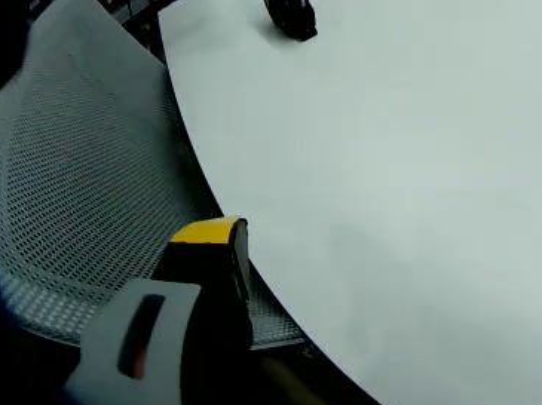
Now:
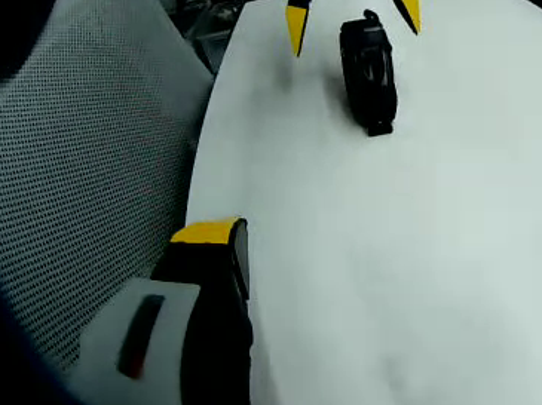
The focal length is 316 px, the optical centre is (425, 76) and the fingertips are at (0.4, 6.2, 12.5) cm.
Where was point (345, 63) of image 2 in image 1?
[270, 2]
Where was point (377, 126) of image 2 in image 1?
[305, 33]
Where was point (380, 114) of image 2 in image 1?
[306, 26]
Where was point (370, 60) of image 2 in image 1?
out of view
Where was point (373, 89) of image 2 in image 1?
[296, 11]
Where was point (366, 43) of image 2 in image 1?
out of view
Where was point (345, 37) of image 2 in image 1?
out of view
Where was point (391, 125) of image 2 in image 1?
[315, 29]
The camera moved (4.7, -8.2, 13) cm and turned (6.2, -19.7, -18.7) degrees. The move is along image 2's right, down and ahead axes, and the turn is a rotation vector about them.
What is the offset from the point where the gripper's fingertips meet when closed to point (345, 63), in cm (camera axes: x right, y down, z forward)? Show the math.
Match in image 1: (270, 2)
Lens distortion: too large to triangulate
Depth ≈ 28.1 cm
Right of the camera ≈ -7.3 cm
Down from the camera ≈ -1.2 cm
Offset = (right, down, depth) - fingertips = (-7.3, -1.2, 28.1) - (0.4, 6.2, 12.5) = (-7.7, -7.4, 15.6) cm
Would the fingertips close on that exact spot? no
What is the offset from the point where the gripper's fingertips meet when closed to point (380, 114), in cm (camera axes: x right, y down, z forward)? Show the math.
Match in image 1: (306, 26)
Lens distortion: too large to triangulate
Depth ≈ 28.8 cm
Right of the camera = (x - centre x) · depth / focal length = (380 - 425) · 28.8 / 316 = -4.1 cm
Down from the camera = (y - centre y) · depth / focal length = (114 - 76) · 28.8 / 316 = 3.5 cm
Offset = (right, down, depth) - fingertips = (-4.1, 3.5, 28.8) - (0.4, 6.2, 12.5) = (-4.5, -2.7, 16.3) cm
Would the fingertips close on that exact spot? no
